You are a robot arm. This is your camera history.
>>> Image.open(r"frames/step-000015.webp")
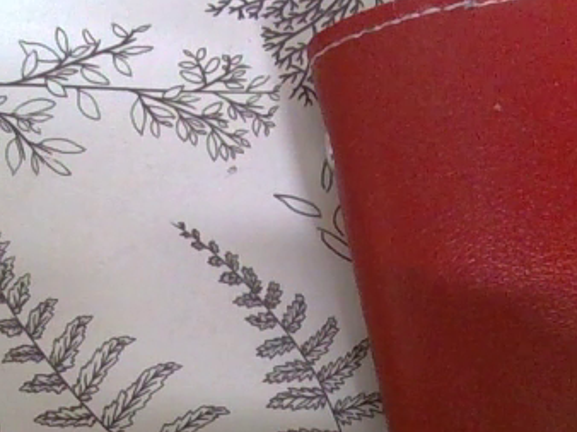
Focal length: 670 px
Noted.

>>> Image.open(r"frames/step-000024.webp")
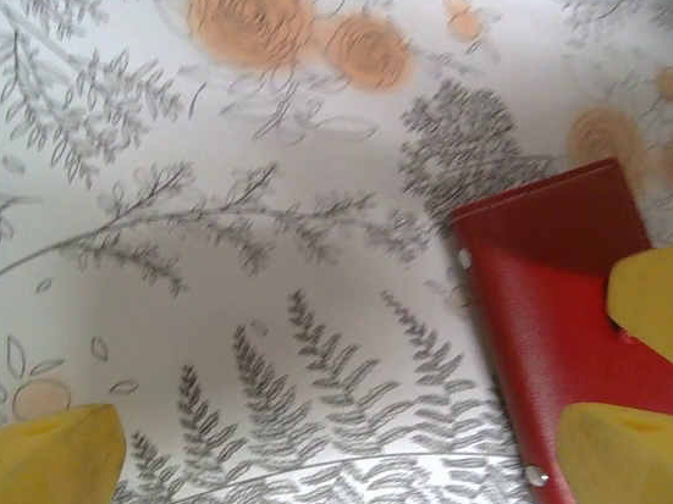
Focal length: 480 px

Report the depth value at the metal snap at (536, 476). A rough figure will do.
Around 149 mm

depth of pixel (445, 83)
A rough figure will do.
Around 172 mm

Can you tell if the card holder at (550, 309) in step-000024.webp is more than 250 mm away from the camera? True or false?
False

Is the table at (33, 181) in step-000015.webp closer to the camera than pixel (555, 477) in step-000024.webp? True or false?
True

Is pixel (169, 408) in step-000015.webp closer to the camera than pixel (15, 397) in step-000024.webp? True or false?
True

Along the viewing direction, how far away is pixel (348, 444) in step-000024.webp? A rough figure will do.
Around 144 mm

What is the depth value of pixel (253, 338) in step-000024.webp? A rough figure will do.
Around 141 mm

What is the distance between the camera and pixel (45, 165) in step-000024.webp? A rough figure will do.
Around 132 mm

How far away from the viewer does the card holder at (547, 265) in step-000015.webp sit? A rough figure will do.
Around 95 mm

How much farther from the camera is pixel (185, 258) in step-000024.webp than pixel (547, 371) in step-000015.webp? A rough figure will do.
46 mm

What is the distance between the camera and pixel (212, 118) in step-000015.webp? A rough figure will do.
Around 107 mm

